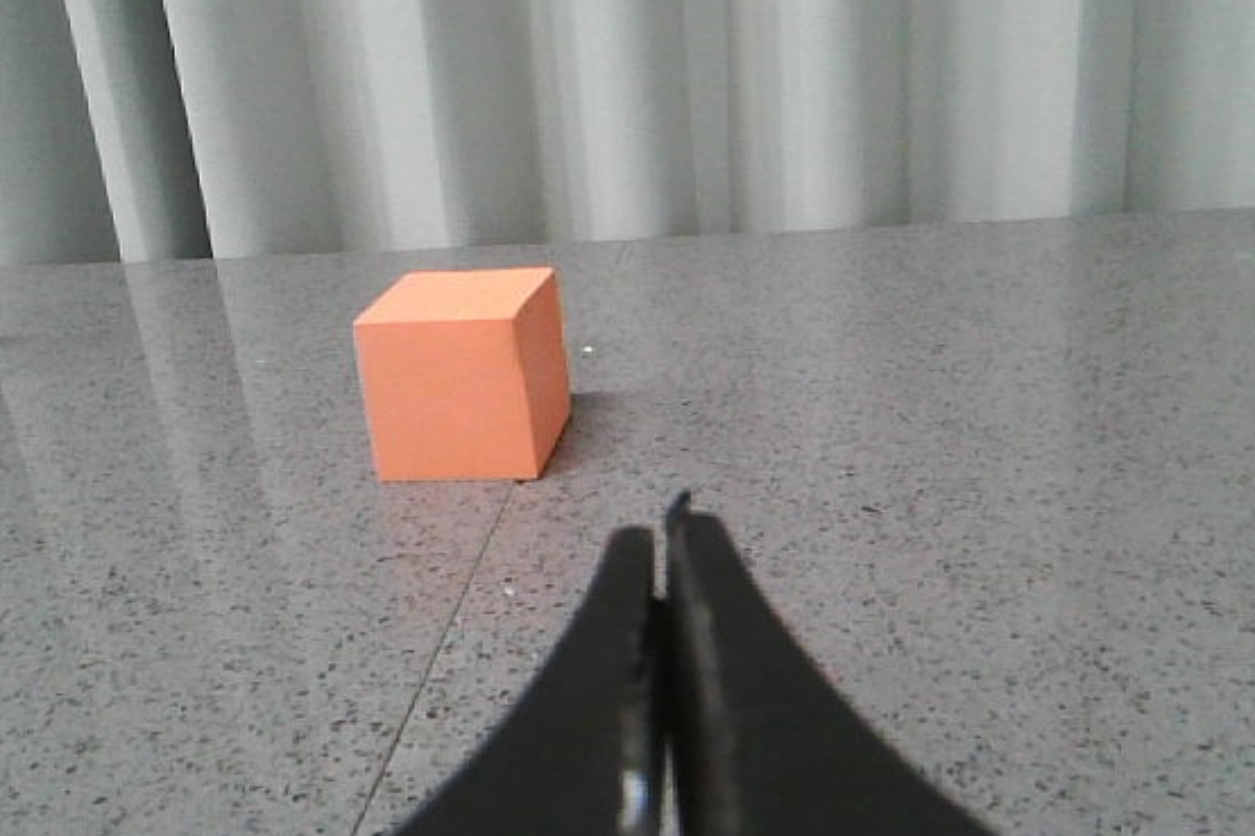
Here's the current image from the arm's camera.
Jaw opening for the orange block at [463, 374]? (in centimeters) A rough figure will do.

About 8 cm, judging by the image.

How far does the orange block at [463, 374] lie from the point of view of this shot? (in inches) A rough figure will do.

The depth is 15 in.

